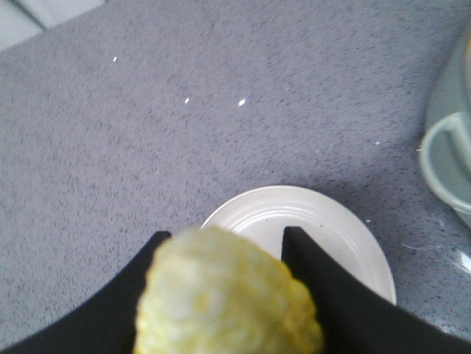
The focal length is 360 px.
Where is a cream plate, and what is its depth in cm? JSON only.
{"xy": [257, 214], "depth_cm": 37.1}
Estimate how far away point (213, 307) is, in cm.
7.2
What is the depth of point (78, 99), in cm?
52.1
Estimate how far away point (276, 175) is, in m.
0.397
